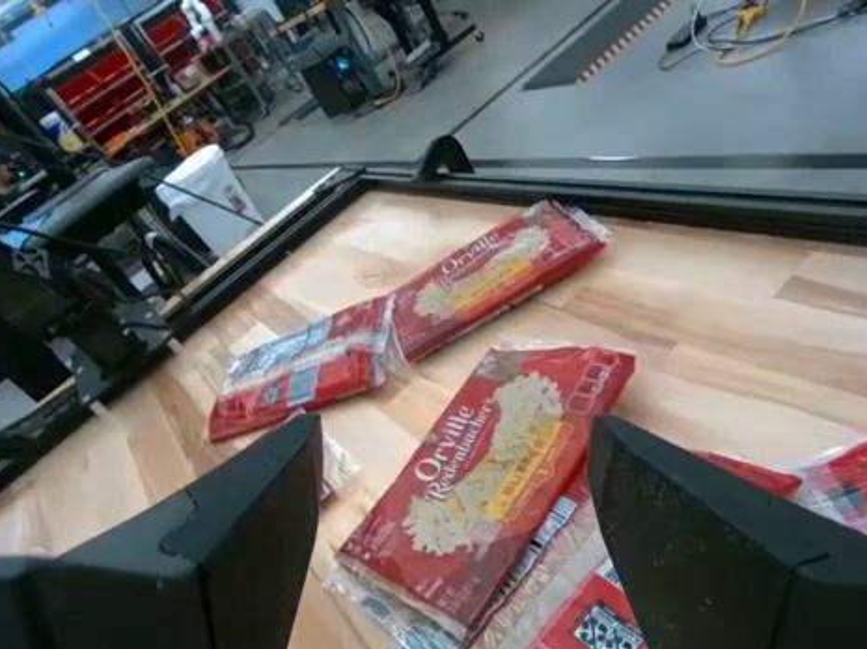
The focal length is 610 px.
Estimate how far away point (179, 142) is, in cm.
532.9
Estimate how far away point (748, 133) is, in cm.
236.9
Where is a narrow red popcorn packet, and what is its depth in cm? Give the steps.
Location: (526, 254)
Endpoints: (395, 330), (589, 218)
Size in the image = sqrt((589 - 395)^2 + (330 - 218)^2) = 224 px
True size ≈ 17.2 cm
Distance from the camera = focal length * true size / size in the image = 610 * 17.2 / 224 = 46.8 cm
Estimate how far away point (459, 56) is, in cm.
496.8
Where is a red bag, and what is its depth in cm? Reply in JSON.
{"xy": [323, 364], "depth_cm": 48.8}
